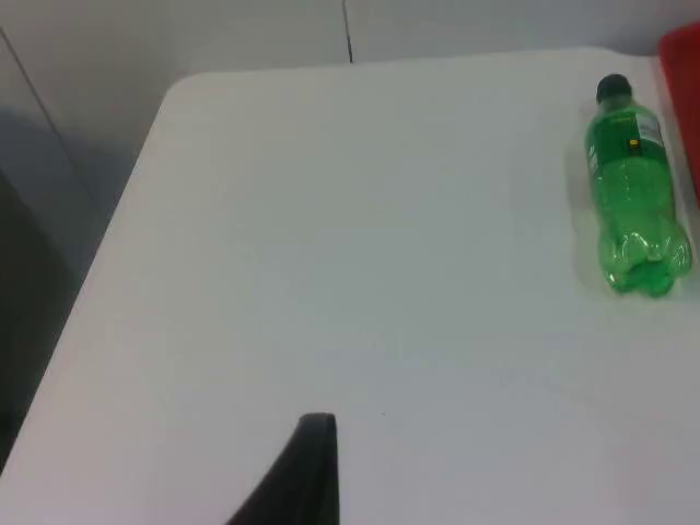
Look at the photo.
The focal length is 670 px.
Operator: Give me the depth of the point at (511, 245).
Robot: Around 55.8cm
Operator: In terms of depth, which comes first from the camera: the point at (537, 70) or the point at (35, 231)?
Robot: The point at (537, 70)
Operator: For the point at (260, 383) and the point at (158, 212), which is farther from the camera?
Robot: The point at (158, 212)
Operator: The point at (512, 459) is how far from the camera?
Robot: Around 43.3cm
